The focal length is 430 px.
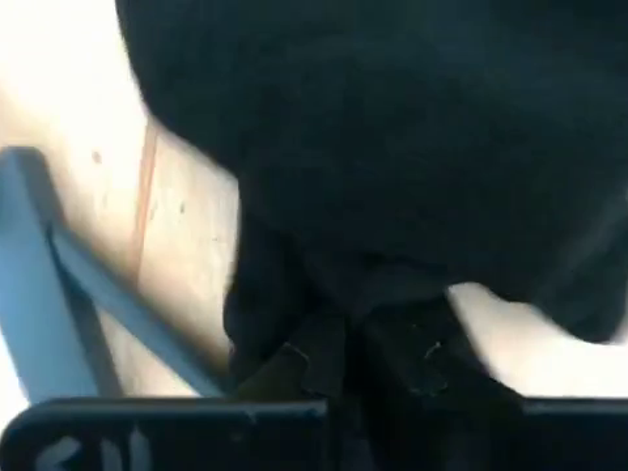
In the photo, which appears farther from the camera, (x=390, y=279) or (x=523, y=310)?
(x=523, y=310)

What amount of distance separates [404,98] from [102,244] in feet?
0.300

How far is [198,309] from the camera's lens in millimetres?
121

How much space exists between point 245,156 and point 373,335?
5.5 cm

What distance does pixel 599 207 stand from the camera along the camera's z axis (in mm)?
106

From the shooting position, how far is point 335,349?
73mm

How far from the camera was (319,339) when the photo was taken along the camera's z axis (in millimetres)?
77

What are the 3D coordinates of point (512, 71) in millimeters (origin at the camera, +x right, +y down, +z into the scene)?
(48, -39, 102)

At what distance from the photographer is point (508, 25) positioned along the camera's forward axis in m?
0.104

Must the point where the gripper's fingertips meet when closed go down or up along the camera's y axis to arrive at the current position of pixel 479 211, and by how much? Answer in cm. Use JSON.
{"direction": "up", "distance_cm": 2.5}

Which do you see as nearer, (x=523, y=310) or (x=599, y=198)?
(x=599, y=198)

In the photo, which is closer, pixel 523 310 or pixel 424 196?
pixel 424 196

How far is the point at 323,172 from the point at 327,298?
0.101 feet

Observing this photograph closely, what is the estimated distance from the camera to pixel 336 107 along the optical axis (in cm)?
10.4

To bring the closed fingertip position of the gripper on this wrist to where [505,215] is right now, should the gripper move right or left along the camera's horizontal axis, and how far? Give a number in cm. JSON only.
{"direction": "right", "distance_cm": 4.0}

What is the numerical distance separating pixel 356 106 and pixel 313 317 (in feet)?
0.170

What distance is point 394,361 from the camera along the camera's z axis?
0.226 feet

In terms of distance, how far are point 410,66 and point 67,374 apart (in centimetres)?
12.0

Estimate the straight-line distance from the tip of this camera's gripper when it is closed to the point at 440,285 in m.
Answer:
0.026

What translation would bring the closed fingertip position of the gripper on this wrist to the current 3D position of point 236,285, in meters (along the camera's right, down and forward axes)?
(-0.028, -0.006, 0.003)

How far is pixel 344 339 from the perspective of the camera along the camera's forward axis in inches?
3.10

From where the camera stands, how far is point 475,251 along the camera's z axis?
0.108 m

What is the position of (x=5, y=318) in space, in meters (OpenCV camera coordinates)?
(-0.085, 0.023, 0.112)

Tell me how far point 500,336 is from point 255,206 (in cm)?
8.3

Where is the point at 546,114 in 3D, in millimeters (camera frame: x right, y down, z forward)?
(55, -29, 102)
